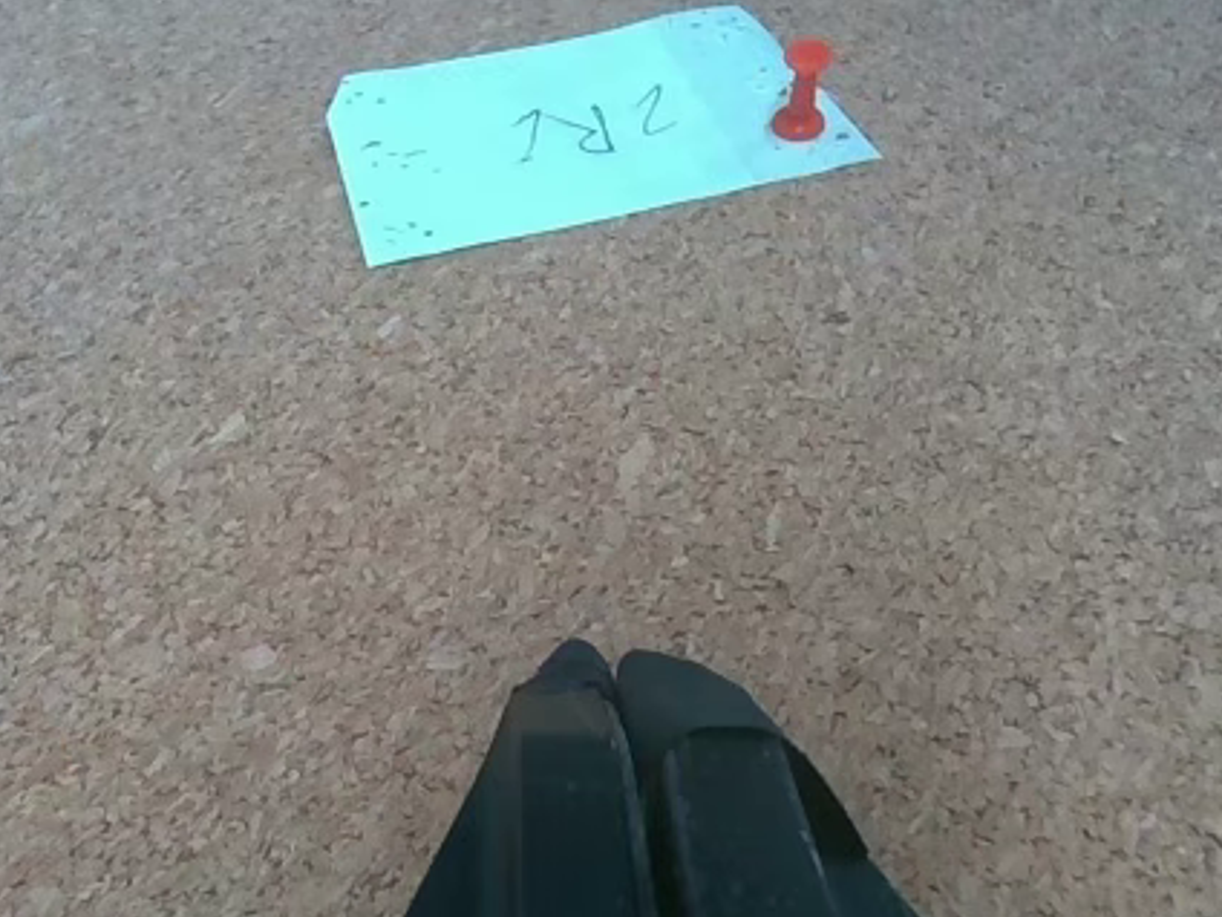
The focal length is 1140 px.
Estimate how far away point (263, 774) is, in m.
0.106
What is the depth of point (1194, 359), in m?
0.130
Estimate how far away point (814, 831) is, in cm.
7.4
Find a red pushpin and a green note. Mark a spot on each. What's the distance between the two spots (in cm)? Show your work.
Red pushpin: at (802, 93), depth ≈ 16.5 cm
Green note: at (569, 134), depth ≈ 17.4 cm
Difference across the image ≈ 3.4 cm
Depth difference = 17.4 − 16.5 = 0.9 cm
Straight-line distance = √(difference across the image² + depth difference²) = √(3.4² + 0.9²) = 3.5 cm
